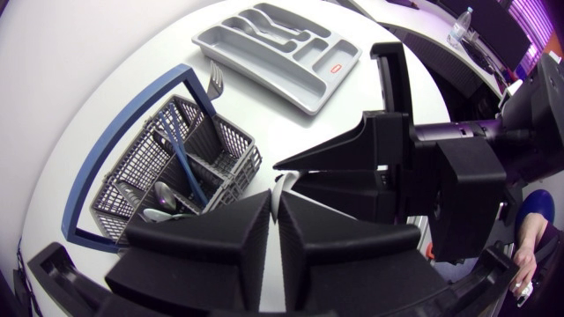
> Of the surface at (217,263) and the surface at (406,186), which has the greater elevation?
the surface at (217,263)
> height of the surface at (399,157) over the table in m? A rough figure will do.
0.24m
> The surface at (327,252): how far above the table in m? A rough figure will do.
0.28m
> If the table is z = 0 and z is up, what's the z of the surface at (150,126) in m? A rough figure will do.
0.11m
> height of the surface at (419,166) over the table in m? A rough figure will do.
0.24m
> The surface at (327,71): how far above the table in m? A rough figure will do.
0.00m
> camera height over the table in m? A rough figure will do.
0.32m
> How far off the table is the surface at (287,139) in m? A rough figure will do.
0.00m
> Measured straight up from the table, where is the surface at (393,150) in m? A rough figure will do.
0.24m
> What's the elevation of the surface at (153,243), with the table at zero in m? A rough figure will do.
0.28m
